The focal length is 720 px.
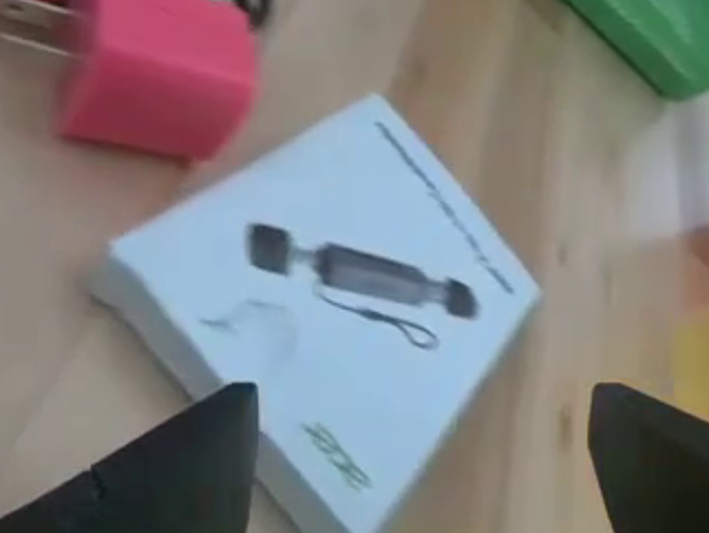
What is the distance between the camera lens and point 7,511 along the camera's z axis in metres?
0.129

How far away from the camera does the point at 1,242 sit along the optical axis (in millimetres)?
152

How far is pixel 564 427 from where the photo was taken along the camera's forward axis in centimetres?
23.5

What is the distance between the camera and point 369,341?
179mm

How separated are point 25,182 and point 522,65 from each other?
0.248 metres

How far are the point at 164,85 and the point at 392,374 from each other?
0.285 ft

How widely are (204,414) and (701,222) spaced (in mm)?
358

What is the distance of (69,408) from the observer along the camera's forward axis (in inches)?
5.68

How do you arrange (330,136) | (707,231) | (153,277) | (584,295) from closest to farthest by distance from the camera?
1. (153,277)
2. (330,136)
3. (584,295)
4. (707,231)

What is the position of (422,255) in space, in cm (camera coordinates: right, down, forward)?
(2.0, -0.3, 20.7)

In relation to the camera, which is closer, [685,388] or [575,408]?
[575,408]

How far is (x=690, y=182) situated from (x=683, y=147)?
0.096 ft

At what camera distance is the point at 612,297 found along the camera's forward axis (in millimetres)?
292

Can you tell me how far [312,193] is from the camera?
0.193 meters

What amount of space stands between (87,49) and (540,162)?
0.204 meters

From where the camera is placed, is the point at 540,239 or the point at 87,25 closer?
the point at 87,25

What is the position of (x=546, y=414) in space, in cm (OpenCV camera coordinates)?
(6.3, 4.8, 23.2)

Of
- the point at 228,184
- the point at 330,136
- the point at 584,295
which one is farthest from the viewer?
the point at 584,295

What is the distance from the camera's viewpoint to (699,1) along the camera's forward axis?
1.257 ft

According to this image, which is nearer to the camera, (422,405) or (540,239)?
(422,405)

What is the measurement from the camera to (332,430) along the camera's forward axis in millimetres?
161

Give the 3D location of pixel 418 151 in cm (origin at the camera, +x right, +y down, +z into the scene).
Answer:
(2.1, -3.6, 23.0)

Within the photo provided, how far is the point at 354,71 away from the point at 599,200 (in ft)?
0.442
